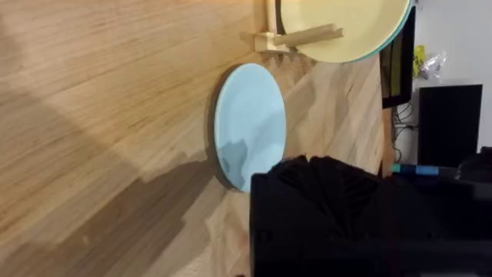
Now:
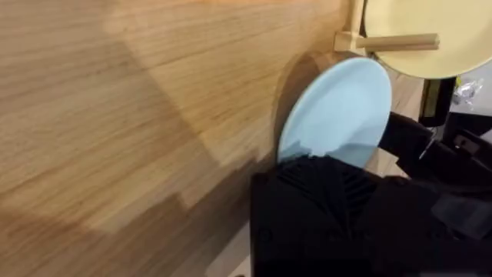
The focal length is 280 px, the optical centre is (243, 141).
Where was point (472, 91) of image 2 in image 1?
[438, 64]
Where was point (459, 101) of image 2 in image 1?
[427, 76]
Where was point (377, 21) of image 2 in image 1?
[292, 19]
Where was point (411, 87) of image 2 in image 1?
[365, 70]
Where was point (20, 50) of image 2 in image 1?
out of view
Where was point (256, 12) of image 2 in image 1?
[156, 32]
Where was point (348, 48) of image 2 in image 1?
[266, 48]
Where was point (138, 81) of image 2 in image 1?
[43, 106]
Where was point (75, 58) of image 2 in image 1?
out of view
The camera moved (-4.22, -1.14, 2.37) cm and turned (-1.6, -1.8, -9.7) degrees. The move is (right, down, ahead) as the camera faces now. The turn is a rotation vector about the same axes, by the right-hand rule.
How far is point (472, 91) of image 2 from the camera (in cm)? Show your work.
In image 1: (438, 64)
Lens distortion: small
Without the rotation = (438, 64) rotated by (1.6, 1.8, 9.7) degrees = (464, 90)
Disparity in x = 464 - 472 = -8 px, too small to triangulate
Estimated depth ~ 195.7 cm
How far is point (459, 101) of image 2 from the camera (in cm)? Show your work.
In image 1: (427, 76)
Lens distortion: small
Without the rotation = (427, 76) rotated by (1.6, 1.8, 9.7) degrees = (450, 100)
Disparity in x = 450 - 459 = -9 px, too small to triangulate
Estimated depth ~ 201.9 cm
